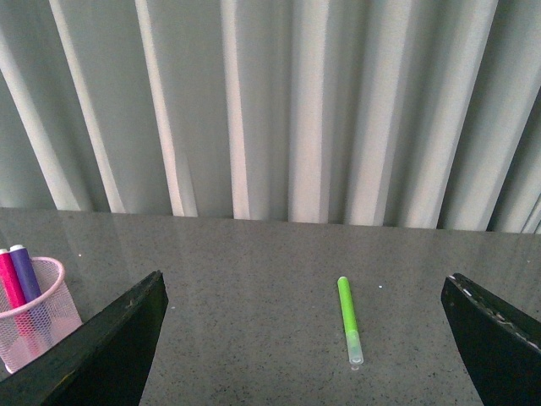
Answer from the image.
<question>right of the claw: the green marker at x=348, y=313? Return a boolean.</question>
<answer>true</answer>
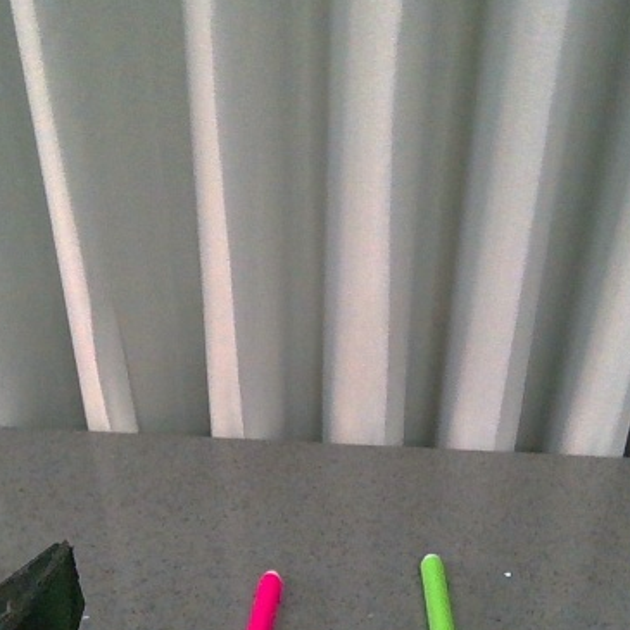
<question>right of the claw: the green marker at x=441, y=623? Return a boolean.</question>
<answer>true</answer>
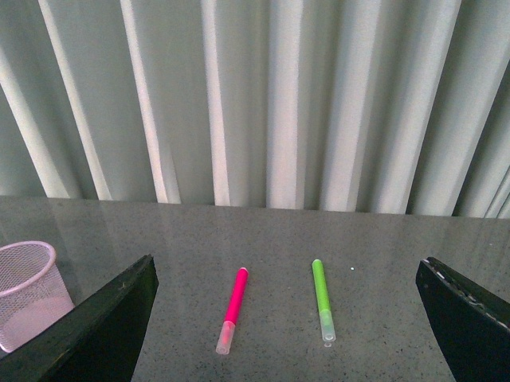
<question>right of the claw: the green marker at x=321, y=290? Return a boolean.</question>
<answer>true</answer>
